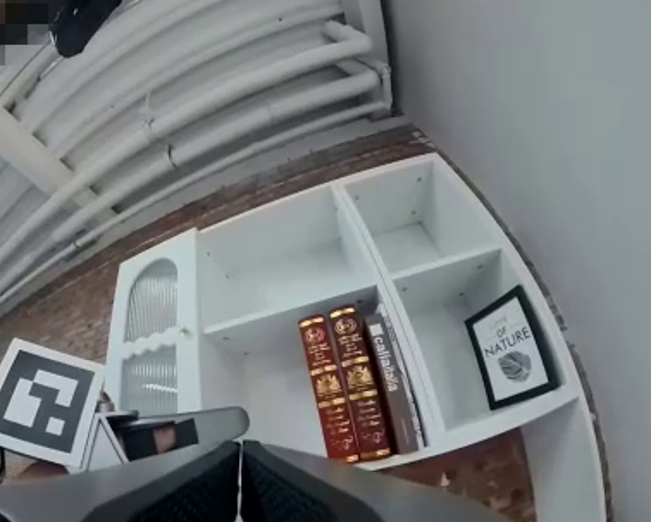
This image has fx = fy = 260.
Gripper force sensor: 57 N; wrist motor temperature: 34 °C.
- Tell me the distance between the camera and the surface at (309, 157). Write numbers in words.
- Fifty-three inches
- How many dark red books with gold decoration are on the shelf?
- Two.
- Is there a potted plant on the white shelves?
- No, there isn't.
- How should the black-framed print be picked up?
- Gently, by the edges of its frame.
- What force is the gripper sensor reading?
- The gripper force sensor reads 57 N.
